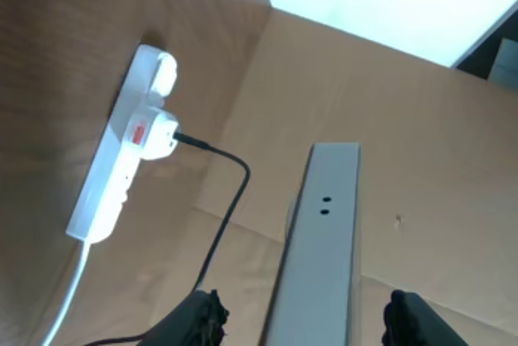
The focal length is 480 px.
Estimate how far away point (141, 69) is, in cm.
47.7
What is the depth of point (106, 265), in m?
0.604
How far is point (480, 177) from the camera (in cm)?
85.8
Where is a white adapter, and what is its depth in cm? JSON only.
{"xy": [140, 140], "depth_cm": 45.9}
